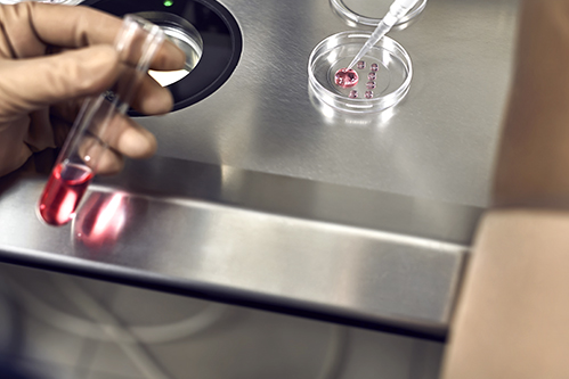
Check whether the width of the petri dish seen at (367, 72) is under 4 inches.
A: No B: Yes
B
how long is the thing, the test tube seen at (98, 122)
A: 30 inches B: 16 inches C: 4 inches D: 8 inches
C
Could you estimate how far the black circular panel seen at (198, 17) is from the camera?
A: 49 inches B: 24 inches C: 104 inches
B
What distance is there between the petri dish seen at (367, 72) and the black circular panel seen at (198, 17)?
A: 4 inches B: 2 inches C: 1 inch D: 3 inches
A
